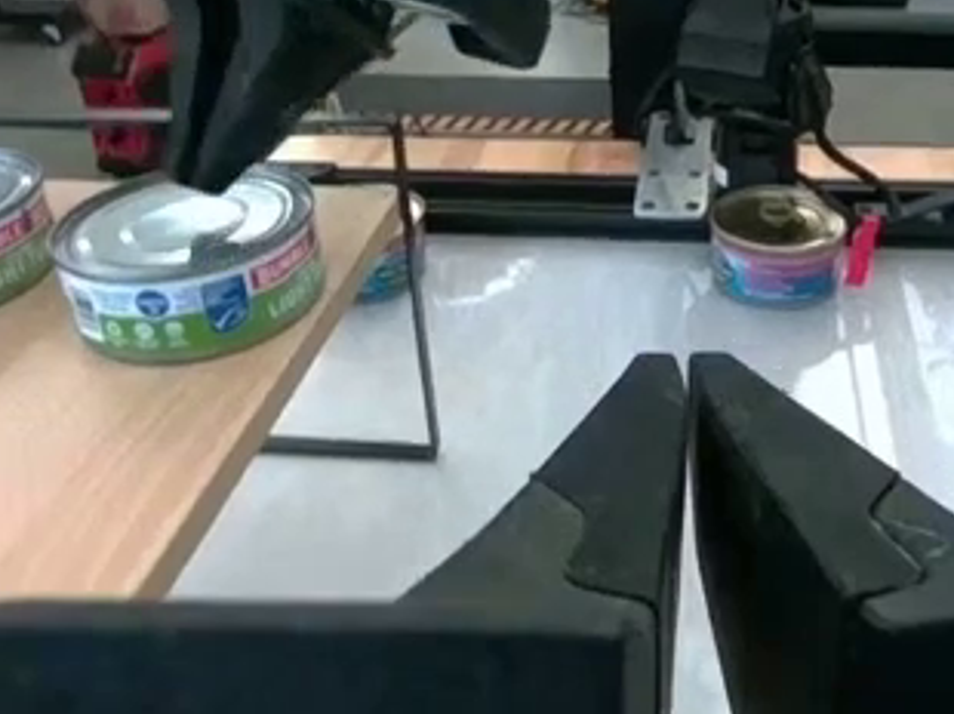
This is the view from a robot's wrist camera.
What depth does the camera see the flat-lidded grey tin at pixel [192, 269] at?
31.2 cm.
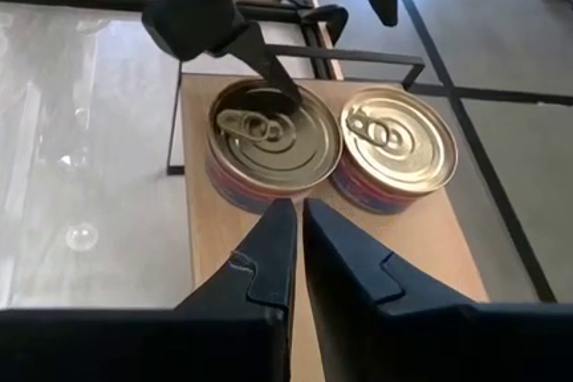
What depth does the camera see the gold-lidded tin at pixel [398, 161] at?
27.8 cm.
